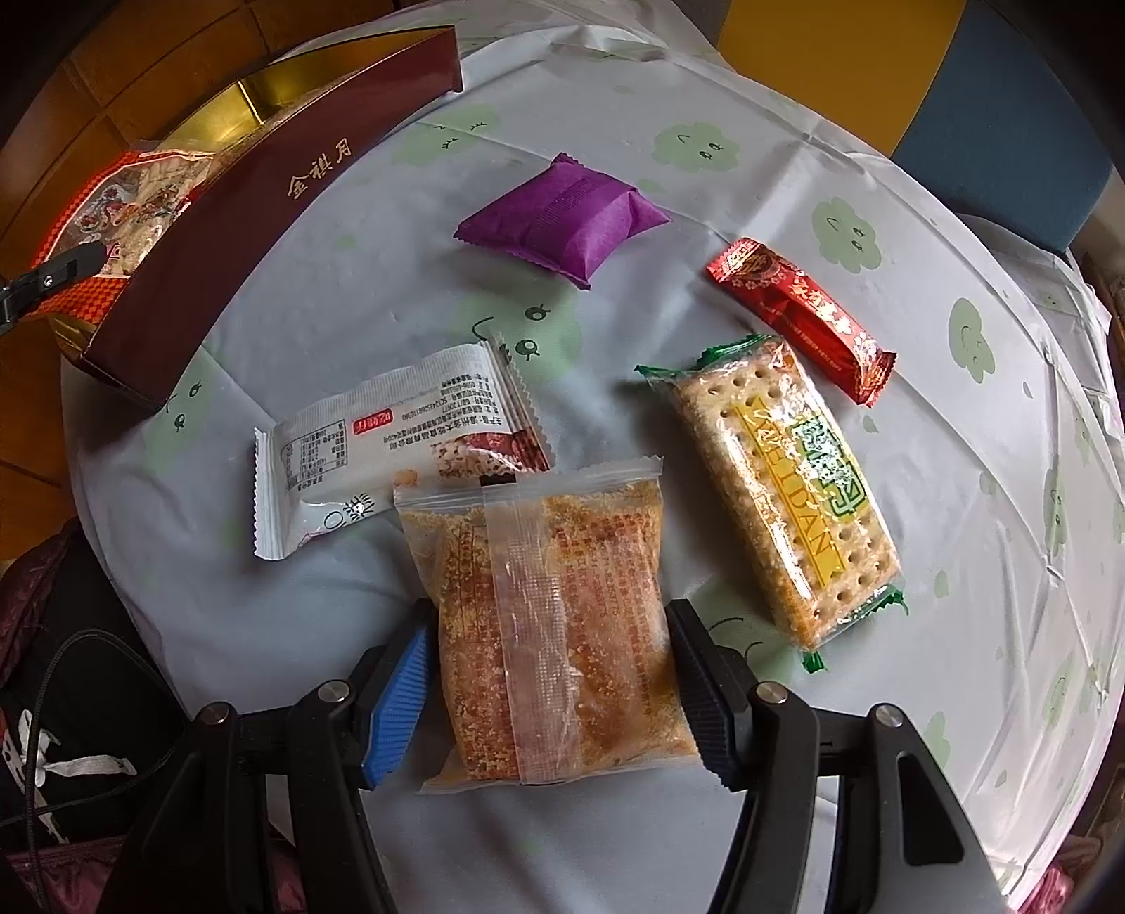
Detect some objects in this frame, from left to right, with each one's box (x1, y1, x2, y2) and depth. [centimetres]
1. white snack packet: [254, 342, 552, 560]; 11.7 cm
2. wrapped cracker pack: [395, 458, 695, 790]; 9.4 cm
3. purple wrapped candy: [454, 153, 670, 290]; 12.1 cm
4. wrapped cracker pack: [638, 335, 902, 672]; 10.4 cm
5. red snack packet: [707, 238, 896, 406]; 13.1 cm

